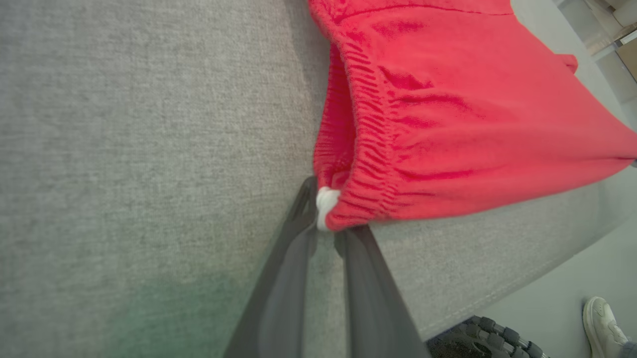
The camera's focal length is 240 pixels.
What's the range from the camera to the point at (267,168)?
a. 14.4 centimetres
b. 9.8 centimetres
b.

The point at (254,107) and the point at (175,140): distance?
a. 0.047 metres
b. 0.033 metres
b.

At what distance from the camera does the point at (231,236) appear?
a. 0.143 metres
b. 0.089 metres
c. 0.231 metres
b.

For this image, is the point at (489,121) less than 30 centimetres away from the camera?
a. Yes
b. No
a.

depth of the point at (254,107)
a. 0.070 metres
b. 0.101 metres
b.

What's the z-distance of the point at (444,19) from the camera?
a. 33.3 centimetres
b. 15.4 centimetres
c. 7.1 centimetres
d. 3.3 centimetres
b.

